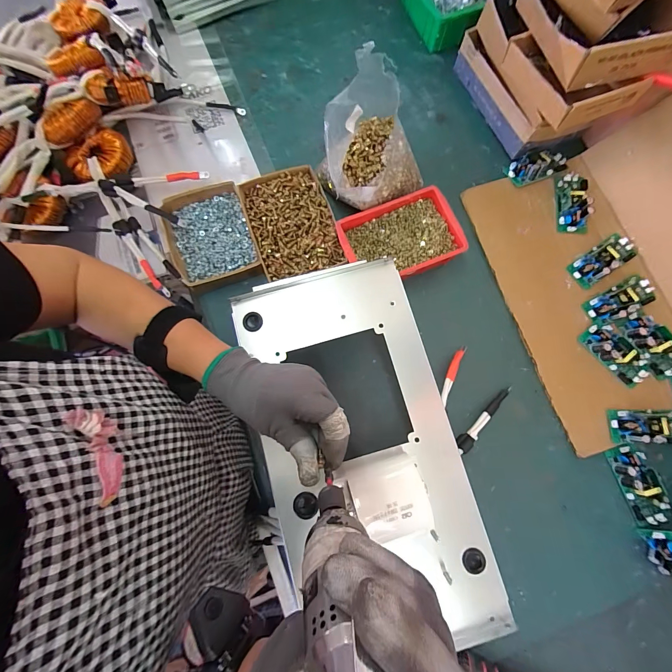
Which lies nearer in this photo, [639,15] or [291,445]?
[291,445]

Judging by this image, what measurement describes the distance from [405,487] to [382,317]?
0.674 feet

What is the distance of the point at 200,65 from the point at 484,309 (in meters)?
0.865

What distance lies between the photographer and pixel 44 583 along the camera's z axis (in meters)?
0.163

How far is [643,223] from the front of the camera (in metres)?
0.579

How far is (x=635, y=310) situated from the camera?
557 millimetres

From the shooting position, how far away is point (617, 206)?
602 millimetres

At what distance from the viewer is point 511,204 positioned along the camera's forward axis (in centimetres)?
62.1

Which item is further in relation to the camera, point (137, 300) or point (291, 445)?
point (137, 300)

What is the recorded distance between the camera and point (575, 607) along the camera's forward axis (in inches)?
18.77

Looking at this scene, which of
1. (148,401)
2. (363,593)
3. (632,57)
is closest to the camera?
(363,593)

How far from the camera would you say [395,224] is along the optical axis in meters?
0.575

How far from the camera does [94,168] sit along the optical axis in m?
0.582

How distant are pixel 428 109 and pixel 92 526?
81.6 cm

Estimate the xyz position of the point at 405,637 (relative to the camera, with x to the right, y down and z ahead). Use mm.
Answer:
(24, 102, 108)

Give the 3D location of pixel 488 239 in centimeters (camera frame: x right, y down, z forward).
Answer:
(28.8, -18.1, 60.4)

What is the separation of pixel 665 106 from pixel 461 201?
0.347m

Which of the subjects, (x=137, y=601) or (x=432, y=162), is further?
(x=432, y=162)

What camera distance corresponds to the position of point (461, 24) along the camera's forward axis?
63.1cm

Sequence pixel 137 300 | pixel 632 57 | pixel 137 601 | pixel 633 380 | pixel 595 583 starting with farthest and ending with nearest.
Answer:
1. pixel 633 380
2. pixel 595 583
3. pixel 632 57
4. pixel 137 300
5. pixel 137 601

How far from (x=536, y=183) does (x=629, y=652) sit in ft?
2.562

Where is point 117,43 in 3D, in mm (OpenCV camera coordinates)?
(-416, -556, 611)

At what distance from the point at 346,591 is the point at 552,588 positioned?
0.552 m
